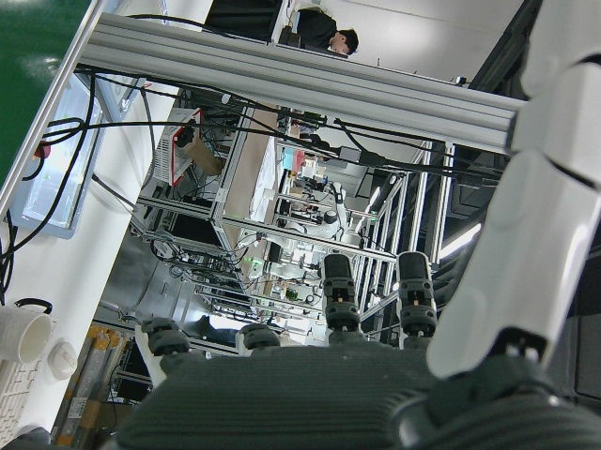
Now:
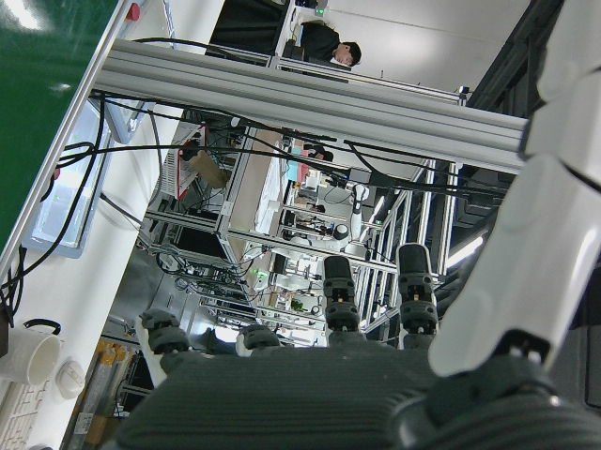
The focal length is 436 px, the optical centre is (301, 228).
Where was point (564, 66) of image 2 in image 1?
moved
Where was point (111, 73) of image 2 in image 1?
[101, 48]
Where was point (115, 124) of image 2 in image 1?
[107, 103]
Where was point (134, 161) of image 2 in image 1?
[127, 144]
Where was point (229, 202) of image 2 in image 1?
[224, 189]
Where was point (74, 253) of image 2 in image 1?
[66, 234]
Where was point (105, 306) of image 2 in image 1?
[97, 289]
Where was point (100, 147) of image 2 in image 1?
[91, 124]
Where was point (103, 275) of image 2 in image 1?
[96, 257]
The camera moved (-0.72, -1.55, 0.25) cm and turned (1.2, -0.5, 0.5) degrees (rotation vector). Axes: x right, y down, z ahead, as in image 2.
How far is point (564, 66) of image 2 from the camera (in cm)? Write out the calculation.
Same point in image 1: it moved, so can't triangulate
Depth by eye ≈ 8.6 cm
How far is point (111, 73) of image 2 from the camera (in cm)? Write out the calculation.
Same point in image 1: (101, 48)
Lens distortion: small
Corrected for the turn = (101, 48) rotated by (-1.2, 0.5, -0.5) degrees = (106, 61)
Parallax in y = 61 − 73 = -12 px
Pixels from centre = 61 − 228 = -167 px
Depth = (focal length × move down − pixels from centre × move ahead) / parallax = (436 × (-1.55) − (-167) × 0.25) / (-12) = (-675.8 − (-41.75)) / (-12) = -634.05 / (-12) = 52.8 cm
